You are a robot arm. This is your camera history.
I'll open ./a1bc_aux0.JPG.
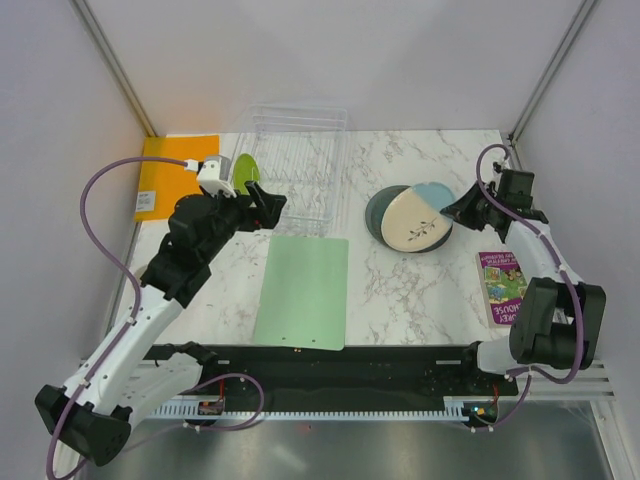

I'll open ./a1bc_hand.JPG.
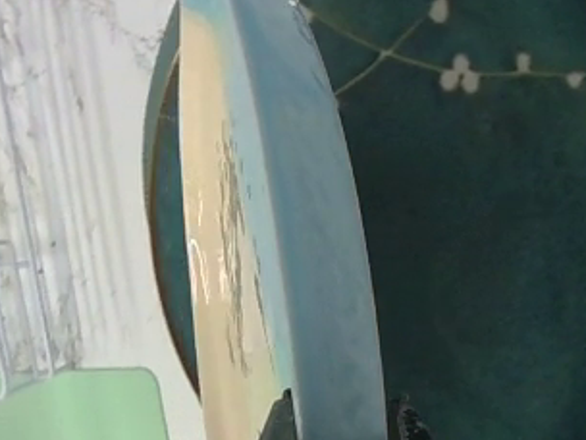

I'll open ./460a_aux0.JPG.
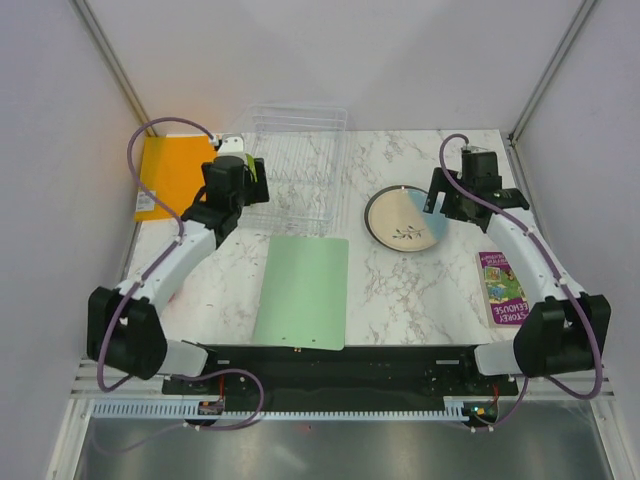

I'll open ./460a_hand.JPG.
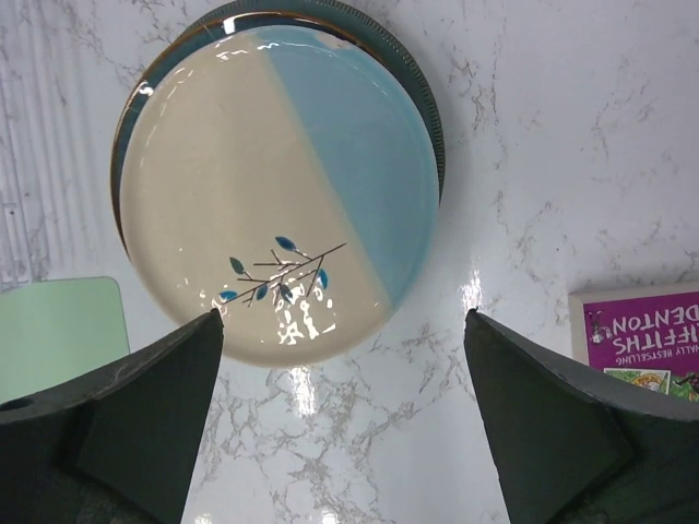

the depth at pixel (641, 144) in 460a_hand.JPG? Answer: The camera is 264 millimeters from pixel (641, 144) in 460a_hand.JPG.
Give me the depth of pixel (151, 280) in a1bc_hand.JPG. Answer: Depth: 388 millimeters.
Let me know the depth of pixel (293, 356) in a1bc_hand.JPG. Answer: About 108 millimeters from the camera.
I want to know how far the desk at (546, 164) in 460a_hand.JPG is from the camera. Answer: That's 276 millimeters.
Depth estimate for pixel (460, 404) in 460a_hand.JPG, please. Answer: Close to 310 millimeters.
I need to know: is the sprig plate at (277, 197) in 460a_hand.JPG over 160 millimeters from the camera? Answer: Yes
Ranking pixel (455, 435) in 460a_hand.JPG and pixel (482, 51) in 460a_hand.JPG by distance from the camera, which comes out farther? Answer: Pixel (455, 435) in 460a_hand.JPG is further away.
